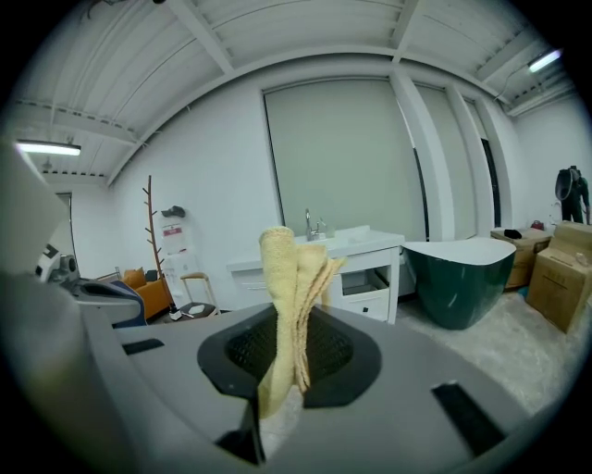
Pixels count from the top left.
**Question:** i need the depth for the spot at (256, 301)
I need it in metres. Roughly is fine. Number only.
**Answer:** 0.82

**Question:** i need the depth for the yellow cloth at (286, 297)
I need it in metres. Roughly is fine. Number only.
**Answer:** 0.09

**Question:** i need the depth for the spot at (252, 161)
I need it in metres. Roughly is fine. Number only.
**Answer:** 1.21

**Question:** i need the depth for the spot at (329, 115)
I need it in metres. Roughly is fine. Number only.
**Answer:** 1.18

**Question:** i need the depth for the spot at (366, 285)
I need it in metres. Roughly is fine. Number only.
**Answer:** 0.96

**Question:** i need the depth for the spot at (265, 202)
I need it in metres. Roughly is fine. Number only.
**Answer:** 1.24

